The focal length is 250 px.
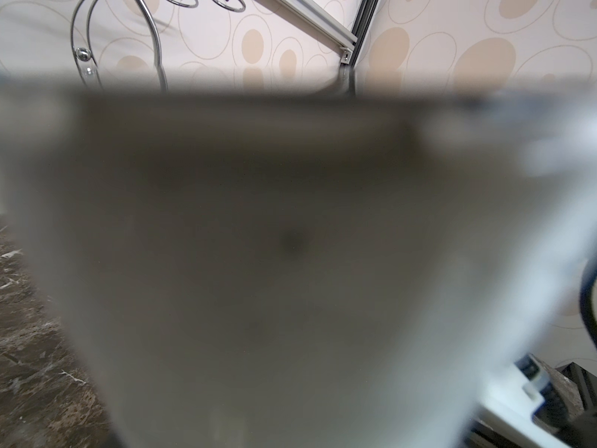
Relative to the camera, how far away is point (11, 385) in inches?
7.25

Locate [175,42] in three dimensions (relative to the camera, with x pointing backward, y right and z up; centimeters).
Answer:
(-41.9, -21.7, 29.7)

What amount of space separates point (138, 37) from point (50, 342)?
1.376 ft

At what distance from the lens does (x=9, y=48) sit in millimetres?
286

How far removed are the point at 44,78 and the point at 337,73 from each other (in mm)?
656

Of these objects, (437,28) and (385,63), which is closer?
(437,28)

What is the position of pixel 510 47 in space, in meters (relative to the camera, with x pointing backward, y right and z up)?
(-0.539, 0.420, 0.330)

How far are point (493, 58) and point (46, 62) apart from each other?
31.40 inches

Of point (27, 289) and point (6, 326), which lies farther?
point (27, 289)

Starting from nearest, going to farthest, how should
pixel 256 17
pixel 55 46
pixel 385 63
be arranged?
1. pixel 55 46
2. pixel 256 17
3. pixel 385 63

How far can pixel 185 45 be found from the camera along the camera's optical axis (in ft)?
1.417

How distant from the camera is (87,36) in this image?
13.16 inches

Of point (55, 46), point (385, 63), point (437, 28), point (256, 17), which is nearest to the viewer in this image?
point (55, 46)

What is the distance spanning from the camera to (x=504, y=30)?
541 mm

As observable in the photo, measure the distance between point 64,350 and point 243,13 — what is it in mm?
570

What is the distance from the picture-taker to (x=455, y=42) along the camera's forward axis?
0.592 m

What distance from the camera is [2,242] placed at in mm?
286

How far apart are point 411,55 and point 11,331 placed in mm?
856

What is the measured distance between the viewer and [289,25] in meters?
0.558

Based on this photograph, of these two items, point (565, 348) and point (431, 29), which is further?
point (431, 29)

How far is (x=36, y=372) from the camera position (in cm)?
19.8

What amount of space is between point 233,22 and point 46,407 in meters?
0.583

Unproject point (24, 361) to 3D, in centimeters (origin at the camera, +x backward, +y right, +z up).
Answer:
(-20.0, -24.4, -11.4)
